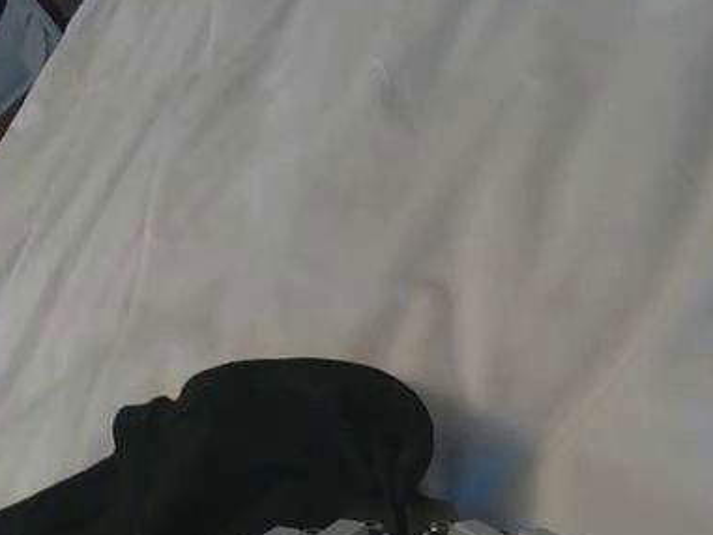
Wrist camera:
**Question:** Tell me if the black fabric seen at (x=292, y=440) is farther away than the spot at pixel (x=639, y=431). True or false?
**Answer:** True

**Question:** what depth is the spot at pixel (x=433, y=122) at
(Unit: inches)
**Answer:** Somewhere near 13.0 in.

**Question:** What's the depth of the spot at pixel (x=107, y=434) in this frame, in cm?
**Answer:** It's about 33.3 cm away.

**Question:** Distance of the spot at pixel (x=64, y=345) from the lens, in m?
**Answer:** Maybe 0.442 m.

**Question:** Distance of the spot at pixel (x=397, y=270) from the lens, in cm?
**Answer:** The spot at pixel (x=397, y=270) sits about 28.0 cm away.

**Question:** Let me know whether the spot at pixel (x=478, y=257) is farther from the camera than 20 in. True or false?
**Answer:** False

